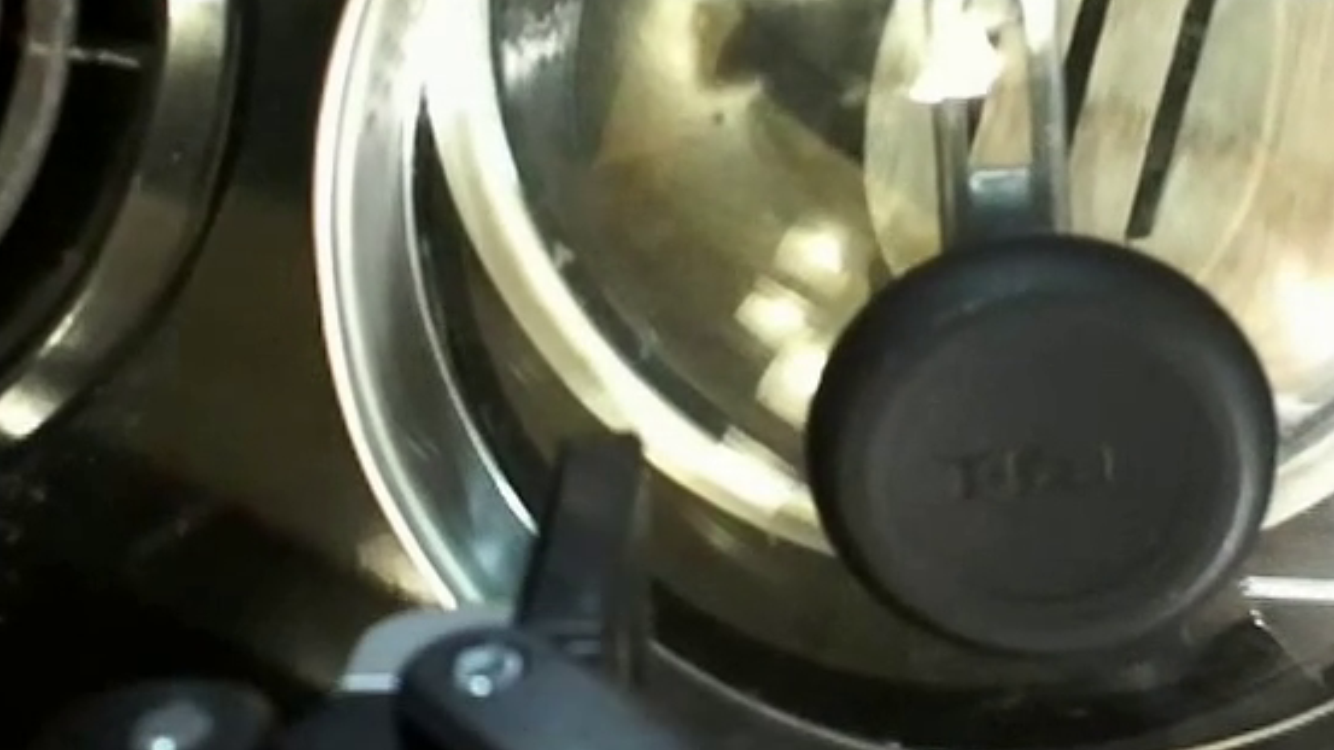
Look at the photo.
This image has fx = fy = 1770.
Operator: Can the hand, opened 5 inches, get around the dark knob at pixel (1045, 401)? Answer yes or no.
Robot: Yes
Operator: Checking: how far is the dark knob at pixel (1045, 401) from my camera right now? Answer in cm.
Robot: 19.4
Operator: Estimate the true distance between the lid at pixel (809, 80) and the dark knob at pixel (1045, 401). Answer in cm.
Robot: 9.4
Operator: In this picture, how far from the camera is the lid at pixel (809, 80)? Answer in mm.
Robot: 272
